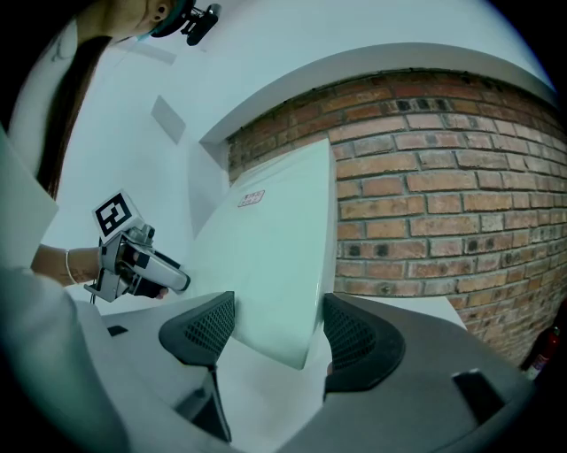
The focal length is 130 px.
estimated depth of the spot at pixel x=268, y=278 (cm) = 9.7
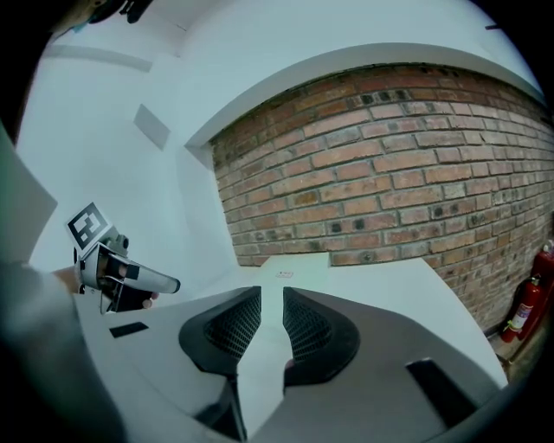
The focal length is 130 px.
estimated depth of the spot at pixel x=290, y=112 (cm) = 40.9
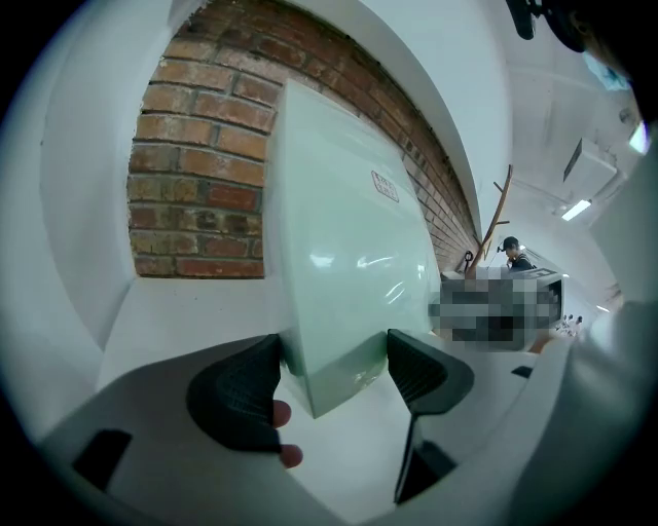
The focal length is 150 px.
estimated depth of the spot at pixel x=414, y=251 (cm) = 13.1
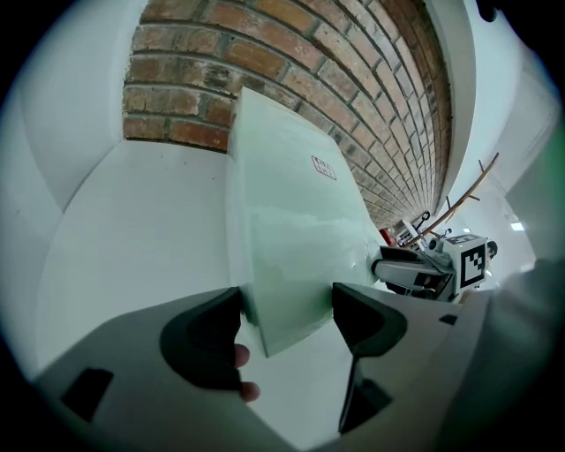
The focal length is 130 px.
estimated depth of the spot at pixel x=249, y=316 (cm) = 7.0
